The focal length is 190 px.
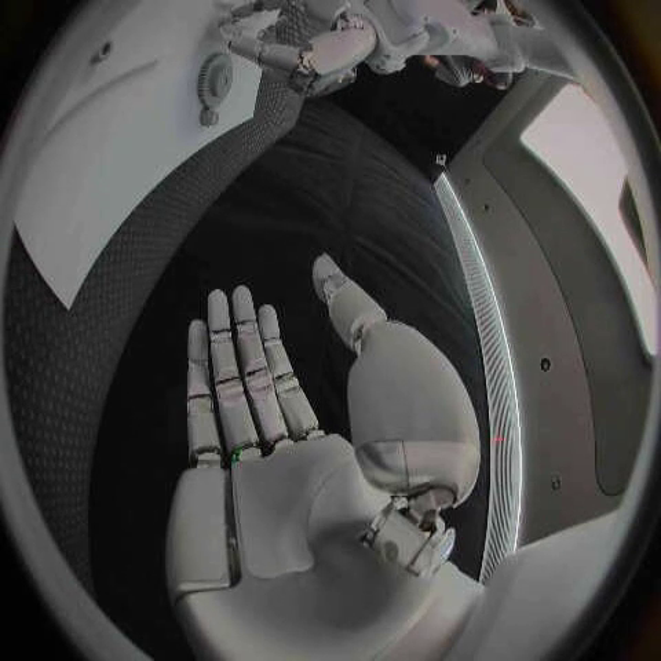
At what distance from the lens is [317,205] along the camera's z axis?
774 millimetres

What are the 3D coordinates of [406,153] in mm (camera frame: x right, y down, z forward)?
(818, -1422, 1441)

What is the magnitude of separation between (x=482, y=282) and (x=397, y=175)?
907 millimetres

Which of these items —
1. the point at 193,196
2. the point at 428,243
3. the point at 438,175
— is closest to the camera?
the point at 193,196

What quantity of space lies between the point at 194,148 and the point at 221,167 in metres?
0.101

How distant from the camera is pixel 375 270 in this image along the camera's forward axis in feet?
2.621

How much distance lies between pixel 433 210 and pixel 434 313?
890mm

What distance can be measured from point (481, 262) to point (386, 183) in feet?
2.792

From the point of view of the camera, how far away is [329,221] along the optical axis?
2.539 ft

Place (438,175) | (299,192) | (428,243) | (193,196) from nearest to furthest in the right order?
(193,196), (299,192), (428,243), (438,175)

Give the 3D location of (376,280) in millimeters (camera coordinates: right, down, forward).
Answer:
(224, -175, 786)

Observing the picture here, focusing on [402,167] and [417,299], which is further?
[402,167]

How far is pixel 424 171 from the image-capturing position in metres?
1.508

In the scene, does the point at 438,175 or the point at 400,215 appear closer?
the point at 400,215

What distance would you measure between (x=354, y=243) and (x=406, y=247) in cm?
36.7

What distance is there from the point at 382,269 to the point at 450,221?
44.65 inches

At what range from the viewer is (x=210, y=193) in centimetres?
26.5

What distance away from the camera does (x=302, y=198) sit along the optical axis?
75.2cm

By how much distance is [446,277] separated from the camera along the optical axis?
104.5 cm

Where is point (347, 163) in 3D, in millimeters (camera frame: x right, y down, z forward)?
(138, -830, 974)

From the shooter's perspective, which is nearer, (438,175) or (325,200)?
(325,200)

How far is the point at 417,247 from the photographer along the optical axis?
1.000 metres

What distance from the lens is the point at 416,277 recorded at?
908mm
